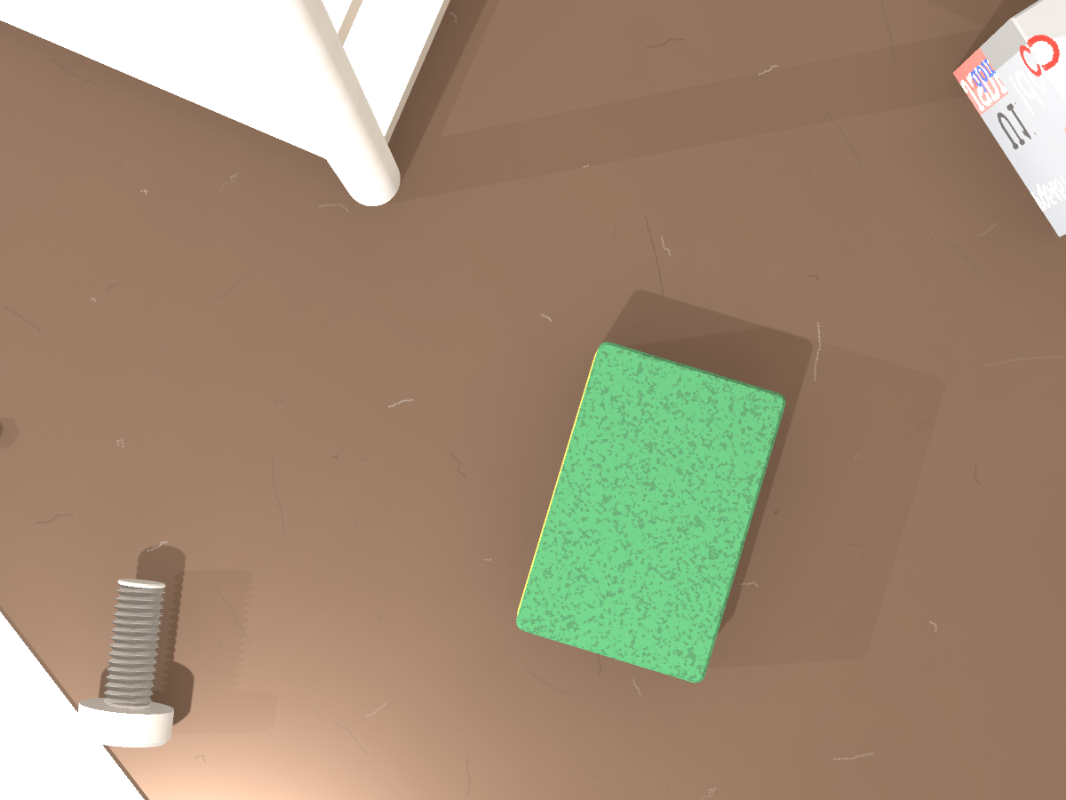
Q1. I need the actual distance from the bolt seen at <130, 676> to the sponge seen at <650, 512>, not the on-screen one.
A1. around 176 mm

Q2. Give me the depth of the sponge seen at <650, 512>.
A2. around 541 mm

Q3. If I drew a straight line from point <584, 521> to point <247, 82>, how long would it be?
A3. around 184 mm

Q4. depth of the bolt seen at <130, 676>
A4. around 555 mm

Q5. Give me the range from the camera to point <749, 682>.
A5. around 575 mm

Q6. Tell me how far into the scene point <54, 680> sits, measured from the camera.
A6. around 577 mm

